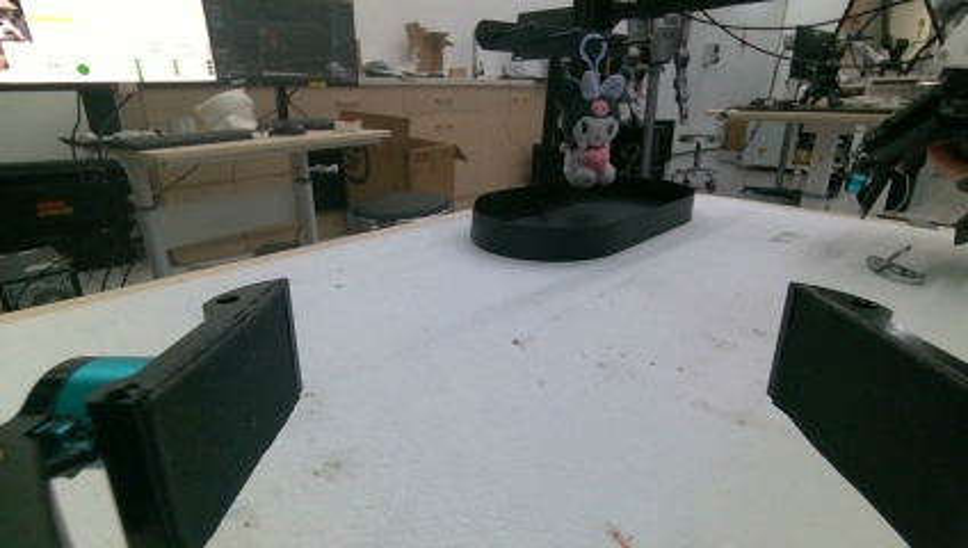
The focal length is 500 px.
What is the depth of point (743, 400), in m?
0.230
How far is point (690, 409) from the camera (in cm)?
22.4
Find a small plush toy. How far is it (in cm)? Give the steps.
Position in the image: (590, 97)
Edge pixels: (559, 108), (618, 114)
Apparent size = sqrt((618 - 559)^2 + (114 - 108)^2) = 59 px
True size: about 6.3 cm
Distance from the camera = focal length * true size / apparent size = 500 * 6.3 / 59 = 53.4 cm
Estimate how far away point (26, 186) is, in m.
2.010
